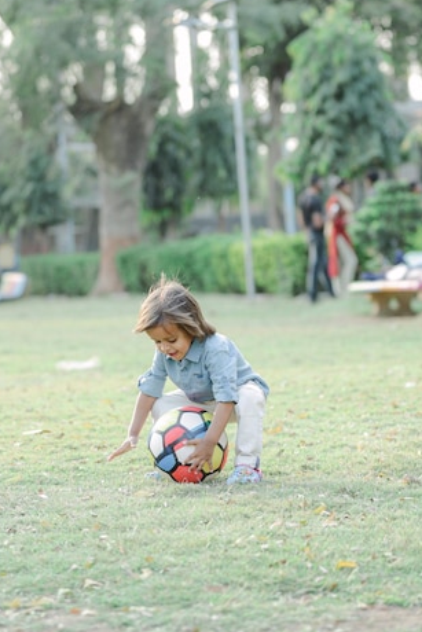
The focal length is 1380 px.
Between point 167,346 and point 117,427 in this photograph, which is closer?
point 167,346

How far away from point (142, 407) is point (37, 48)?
2031 cm

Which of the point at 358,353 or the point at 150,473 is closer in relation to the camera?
the point at 150,473

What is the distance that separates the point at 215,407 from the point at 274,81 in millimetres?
29402

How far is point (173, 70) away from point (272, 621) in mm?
27295

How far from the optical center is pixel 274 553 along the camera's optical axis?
16.3ft

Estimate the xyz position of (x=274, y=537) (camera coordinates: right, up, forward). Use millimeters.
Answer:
(238, -835, 5219)

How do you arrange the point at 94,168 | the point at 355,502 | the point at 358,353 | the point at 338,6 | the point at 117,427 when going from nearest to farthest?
the point at 355,502
the point at 117,427
the point at 358,353
the point at 338,6
the point at 94,168

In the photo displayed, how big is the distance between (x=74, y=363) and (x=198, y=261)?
1622 cm

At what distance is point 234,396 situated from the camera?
6.33 meters

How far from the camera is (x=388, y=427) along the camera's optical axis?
8247mm

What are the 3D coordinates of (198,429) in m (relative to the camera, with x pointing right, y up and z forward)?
(-0.06, -0.53, 6.50)

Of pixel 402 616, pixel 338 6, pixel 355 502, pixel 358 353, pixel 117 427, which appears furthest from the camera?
pixel 338 6

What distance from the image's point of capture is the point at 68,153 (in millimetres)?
49381

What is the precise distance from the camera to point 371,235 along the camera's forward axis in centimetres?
2180

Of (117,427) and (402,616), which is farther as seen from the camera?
(117,427)

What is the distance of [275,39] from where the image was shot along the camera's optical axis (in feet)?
100

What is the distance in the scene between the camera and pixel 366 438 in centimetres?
782

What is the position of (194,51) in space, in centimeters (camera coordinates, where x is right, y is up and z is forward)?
(-36, 576, 3004)

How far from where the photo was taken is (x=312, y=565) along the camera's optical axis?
478cm

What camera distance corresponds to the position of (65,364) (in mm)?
13686

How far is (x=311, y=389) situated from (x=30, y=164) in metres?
34.6

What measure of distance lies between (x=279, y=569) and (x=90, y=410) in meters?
5.19
